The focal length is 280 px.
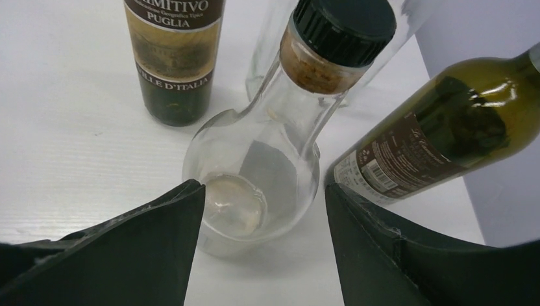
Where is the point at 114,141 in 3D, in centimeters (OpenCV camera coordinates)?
(-16.5, -1.2, 29.5)

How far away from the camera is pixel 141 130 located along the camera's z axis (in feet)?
1.009

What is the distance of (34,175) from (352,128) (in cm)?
36.8

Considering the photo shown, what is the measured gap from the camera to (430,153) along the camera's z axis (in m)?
0.199

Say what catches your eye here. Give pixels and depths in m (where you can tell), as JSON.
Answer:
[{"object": "clear black-capped bottle", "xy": [262, 160]}, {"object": "olive bottle", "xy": [444, 134], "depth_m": 0.187}, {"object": "dark bottle", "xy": [174, 56], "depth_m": 0.218}]

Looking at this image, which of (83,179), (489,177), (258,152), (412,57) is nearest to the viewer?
(258,152)

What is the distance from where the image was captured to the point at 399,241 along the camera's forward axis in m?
0.073

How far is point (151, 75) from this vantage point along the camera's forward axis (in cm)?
24.2

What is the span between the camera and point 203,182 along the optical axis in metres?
0.136

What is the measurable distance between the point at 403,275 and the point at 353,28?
6.4 cm

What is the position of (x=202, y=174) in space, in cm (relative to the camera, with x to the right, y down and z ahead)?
(-3.3, 1.0, 13.7)

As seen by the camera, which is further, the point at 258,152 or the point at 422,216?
the point at 422,216

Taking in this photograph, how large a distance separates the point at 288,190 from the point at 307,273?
0.660 ft

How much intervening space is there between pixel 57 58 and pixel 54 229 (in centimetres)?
19.6

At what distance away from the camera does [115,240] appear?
0.223 feet

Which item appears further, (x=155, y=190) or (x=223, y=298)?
(x=155, y=190)

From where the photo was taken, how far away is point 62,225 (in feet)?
0.821

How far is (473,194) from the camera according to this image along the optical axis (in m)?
0.428
